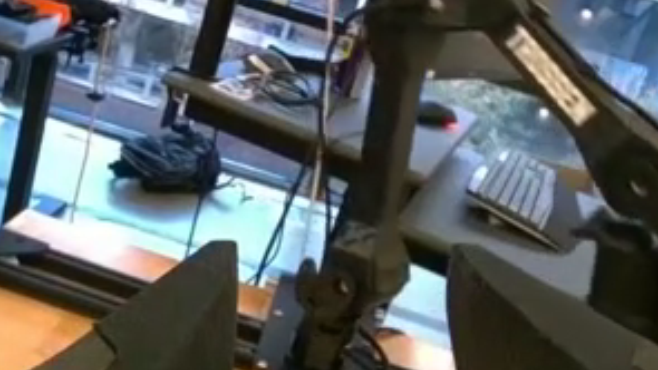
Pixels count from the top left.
**I'm trying to tell which is farther from the camera, point (291, 313) or point (415, 65).**
point (291, 313)

**Report the depth value at point (514, 12). Give it in meters. Round it. Digits only.**
0.6

**depth of point (181, 34)
Give it in meters. Round it. Digits only.**
3.5

**Is the gap between the camera and point (188, 246) smaller than 1.3 m?**
nope

**Is the separation between point (43, 76) and the camera under 1.5 m?**
nope

**What's the camera's distance to point (317, 65) (meters)? Round it. Digits only.**
1.5

